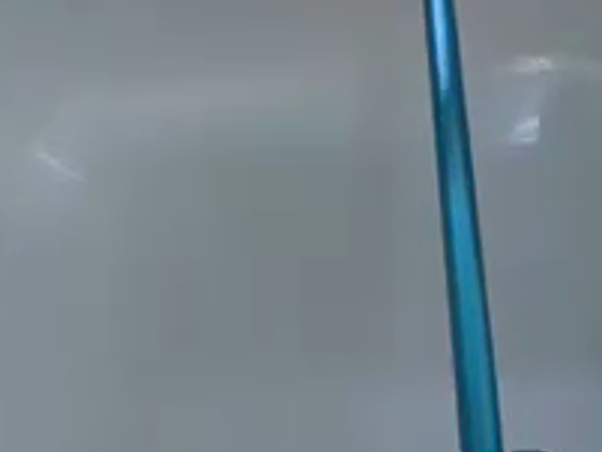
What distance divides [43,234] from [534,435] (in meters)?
0.094

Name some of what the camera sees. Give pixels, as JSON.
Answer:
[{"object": "thin teal-shafted brush", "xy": [456, 228]}]

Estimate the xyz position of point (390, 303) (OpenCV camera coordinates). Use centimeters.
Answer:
(1.6, 1.4, 16.9)

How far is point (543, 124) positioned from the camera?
173 mm

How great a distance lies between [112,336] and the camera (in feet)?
0.571

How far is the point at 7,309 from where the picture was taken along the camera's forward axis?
177 mm

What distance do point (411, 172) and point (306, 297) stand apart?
2.9 centimetres

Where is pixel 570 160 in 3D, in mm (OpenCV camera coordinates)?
(48, -12, 171)

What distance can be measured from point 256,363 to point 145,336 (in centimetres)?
2.0

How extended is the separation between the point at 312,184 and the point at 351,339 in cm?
2.9

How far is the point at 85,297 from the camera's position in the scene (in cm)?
17.6

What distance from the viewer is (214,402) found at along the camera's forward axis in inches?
6.68

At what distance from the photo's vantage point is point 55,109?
0.598 ft

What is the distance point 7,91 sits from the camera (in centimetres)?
17.7

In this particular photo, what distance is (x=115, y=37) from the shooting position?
0.569 feet
